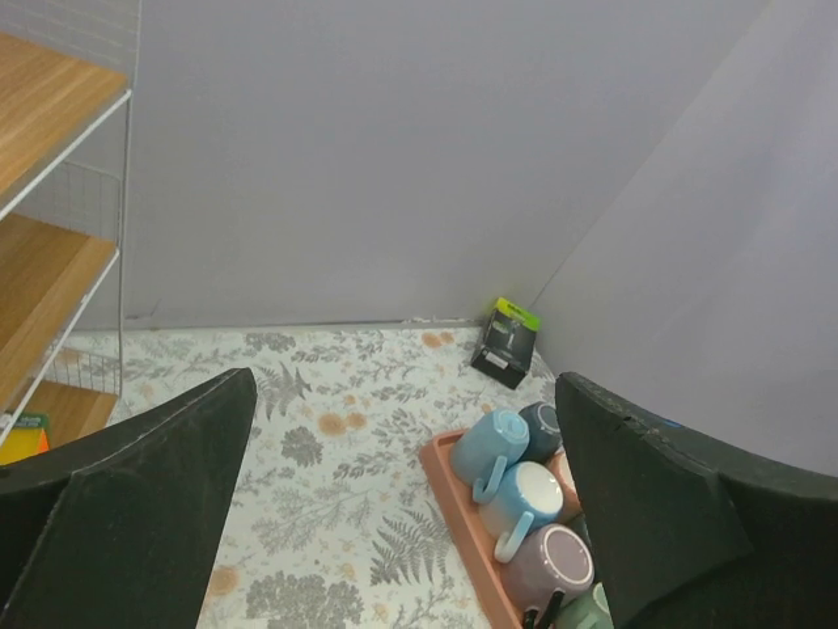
Compute the norm of the vector from the green cup at 592,602 to the tray at 475,544.
Answer: My estimate is 15.2 centimetres.
Is the mug at 525,505 more than 10 centimetres in width?
Answer: No
length the mug at 525,505 please
Answer: I make the mug at 525,505 about 11.4 centimetres.
